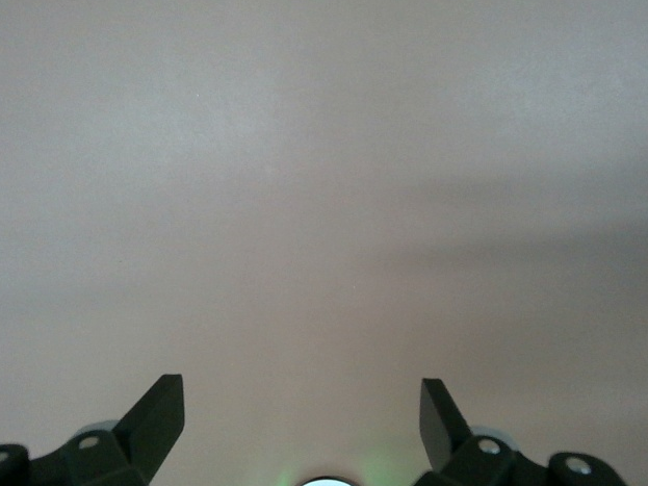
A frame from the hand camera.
Q: Give me the range from the camera to pixel (21, 113). I need it in cm. Answer in JSON.
A: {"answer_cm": 56.1}
Q: If I'm looking through this camera, how far away is pixel (146, 110) in cm? Answer in JSON.
A: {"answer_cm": 55.5}
Q: Pixel (514, 209) to pixel (367, 46), how far in cm? Answer in JSON.
A: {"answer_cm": 30.3}
Q: Camera distance of pixel (367, 46) in cm? Answer in JSON.
A: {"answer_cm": 53.0}
Q: Checking: how far is pixel (252, 403) from pixel (21, 113) in cm? Answer in JSON.
A: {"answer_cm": 54.1}
